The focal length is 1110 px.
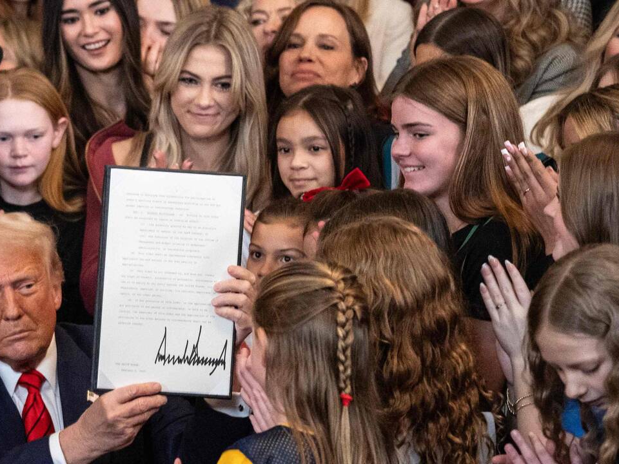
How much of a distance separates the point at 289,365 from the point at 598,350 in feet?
2.30

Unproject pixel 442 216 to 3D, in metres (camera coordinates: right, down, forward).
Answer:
(0.39, -0.04, 3.25)

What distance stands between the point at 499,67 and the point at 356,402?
2.33 m

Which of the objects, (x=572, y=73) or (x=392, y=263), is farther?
(x=572, y=73)

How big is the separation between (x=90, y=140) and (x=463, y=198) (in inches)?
74.9

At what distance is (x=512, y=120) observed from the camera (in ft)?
12.1

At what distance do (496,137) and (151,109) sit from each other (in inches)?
68.2

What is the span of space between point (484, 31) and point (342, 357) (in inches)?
92.8

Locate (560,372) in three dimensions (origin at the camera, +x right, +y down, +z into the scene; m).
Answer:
(0.59, 0.33, 2.64)

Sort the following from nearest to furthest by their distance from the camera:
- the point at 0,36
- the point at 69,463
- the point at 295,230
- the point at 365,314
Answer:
the point at 365,314 → the point at 69,463 → the point at 295,230 → the point at 0,36

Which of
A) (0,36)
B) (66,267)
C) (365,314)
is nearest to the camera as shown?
(365,314)

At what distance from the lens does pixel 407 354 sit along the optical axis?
8.86 ft

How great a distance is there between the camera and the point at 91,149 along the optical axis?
4768mm

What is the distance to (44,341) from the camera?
11.0 ft

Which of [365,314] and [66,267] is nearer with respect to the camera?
[365,314]

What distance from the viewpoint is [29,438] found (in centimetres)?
327

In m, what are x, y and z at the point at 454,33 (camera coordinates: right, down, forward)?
(0.59, -0.81, 4.53)

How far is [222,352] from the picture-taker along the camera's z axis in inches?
118

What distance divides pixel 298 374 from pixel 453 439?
48 centimetres

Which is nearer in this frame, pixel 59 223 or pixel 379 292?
pixel 379 292

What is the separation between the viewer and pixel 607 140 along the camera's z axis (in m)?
3.01

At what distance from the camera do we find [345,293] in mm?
2574

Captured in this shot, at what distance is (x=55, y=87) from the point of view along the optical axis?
17.0 ft
